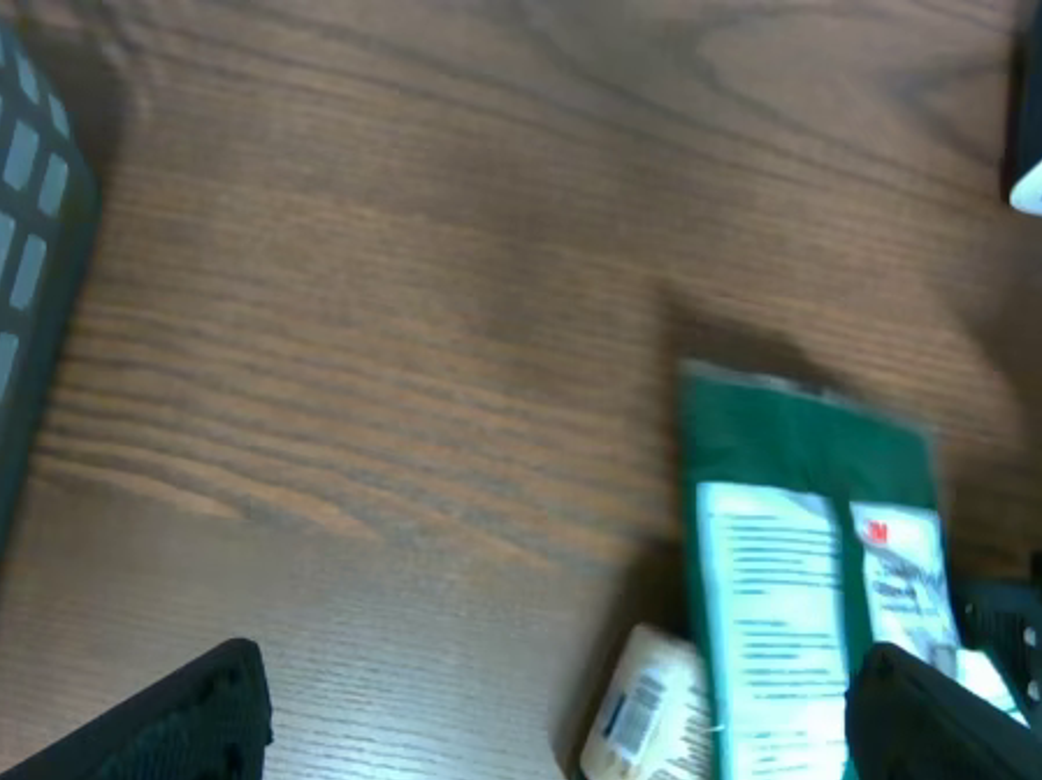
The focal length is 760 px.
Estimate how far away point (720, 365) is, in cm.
33.5
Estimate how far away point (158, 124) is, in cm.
33.0
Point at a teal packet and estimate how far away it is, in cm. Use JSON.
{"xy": [808, 472], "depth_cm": 24.8}
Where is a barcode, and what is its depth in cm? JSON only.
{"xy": [643, 704], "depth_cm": 26.2}
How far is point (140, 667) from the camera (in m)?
0.30
